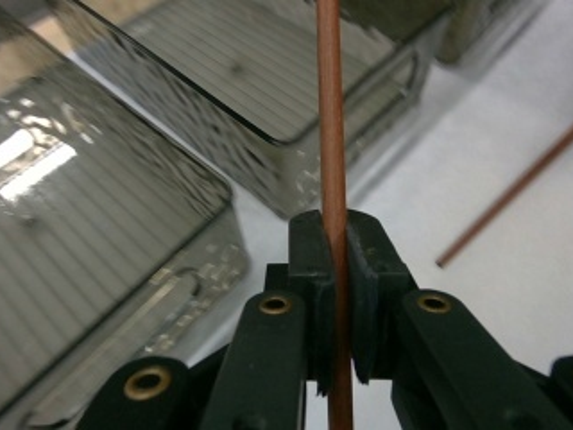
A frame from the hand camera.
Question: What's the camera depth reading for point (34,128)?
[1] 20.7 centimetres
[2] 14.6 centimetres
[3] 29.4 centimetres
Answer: [3]

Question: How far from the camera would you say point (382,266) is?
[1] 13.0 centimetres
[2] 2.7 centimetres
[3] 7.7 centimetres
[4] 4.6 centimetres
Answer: [3]

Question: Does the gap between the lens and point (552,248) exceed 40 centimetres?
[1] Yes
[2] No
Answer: [2]

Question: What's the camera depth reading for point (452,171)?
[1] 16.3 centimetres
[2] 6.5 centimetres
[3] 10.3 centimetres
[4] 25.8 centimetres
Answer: [4]

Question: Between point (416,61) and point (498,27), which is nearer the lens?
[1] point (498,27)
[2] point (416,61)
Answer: [2]

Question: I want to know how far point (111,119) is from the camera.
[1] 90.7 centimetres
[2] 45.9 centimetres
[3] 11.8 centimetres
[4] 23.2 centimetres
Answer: [4]

